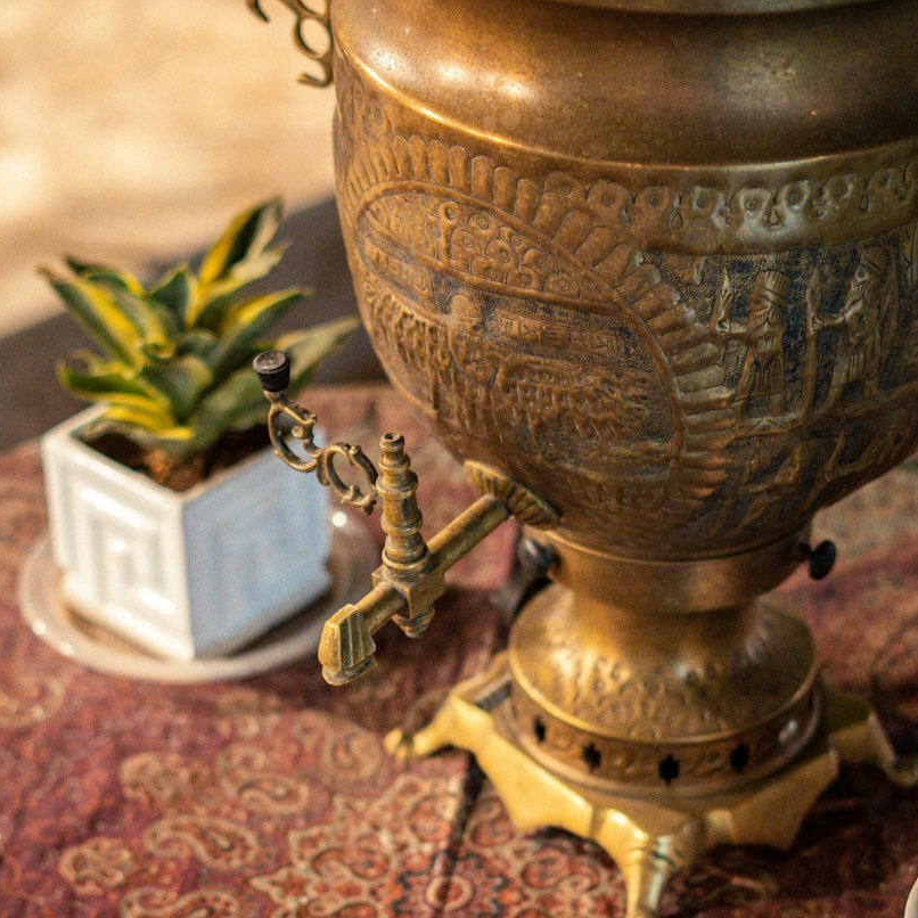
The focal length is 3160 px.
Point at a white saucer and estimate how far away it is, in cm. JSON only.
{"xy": [194, 670], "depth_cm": 112.7}
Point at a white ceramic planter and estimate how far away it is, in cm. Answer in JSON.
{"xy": [183, 547], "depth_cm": 109.2}
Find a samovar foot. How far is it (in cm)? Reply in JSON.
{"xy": [640, 814], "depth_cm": 104.8}
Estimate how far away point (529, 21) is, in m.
0.89
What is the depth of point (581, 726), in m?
1.07
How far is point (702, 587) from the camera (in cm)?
101.6
